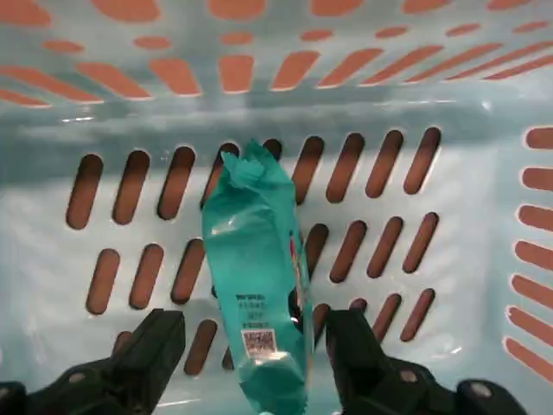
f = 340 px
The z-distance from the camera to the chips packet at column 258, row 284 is 5.3 in.
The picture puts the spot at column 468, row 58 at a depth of 4.5 in.
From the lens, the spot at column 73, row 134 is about 6.1 in away.
